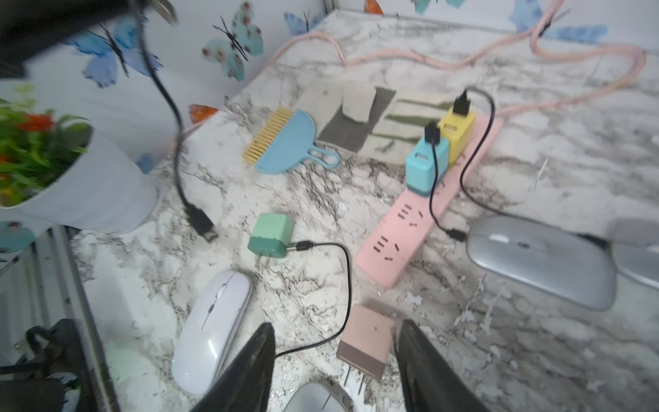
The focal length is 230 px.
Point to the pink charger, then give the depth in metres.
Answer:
(366, 339), 0.199 metres

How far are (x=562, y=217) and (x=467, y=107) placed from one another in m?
0.143

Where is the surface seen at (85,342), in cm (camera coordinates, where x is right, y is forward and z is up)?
(-30.4, 28.5, -15.8)

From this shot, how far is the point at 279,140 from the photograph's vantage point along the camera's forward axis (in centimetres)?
36.5

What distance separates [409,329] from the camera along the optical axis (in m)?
0.090

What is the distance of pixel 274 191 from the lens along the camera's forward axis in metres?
0.334

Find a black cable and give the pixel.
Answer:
(167, 96)

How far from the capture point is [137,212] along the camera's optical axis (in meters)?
0.350

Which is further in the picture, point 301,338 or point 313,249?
point 313,249

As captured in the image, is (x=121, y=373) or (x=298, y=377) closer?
(x=298, y=377)

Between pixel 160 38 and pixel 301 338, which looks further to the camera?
pixel 160 38

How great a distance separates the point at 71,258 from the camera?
363 millimetres

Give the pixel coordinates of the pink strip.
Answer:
(402, 242)

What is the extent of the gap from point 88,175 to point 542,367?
0.498 meters

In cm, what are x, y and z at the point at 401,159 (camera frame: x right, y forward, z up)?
(9.0, 29.7, 5.5)

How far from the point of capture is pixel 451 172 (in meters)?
0.251

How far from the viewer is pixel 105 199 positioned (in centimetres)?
30.4

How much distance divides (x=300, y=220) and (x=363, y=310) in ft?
0.437

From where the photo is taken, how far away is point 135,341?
0.898 feet

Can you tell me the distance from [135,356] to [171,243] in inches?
5.13
